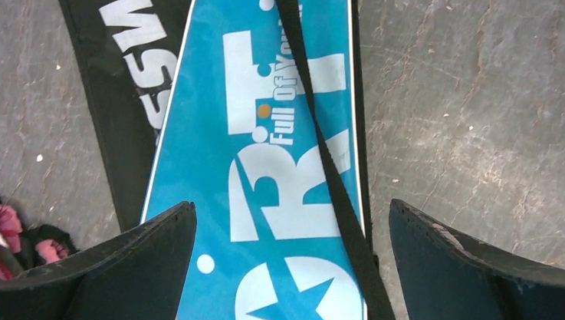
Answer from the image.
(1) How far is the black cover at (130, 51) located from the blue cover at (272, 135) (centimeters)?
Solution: 16.5 centimeters
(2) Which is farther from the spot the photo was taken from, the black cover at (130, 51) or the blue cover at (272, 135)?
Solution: It would be the black cover.
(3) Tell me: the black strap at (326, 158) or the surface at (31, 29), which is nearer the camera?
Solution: It's the black strap at (326, 158).
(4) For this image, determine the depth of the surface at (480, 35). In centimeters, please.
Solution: Approximately 28.2 centimeters.
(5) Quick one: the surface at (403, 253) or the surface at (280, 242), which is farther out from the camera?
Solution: The surface at (280, 242) is farther.
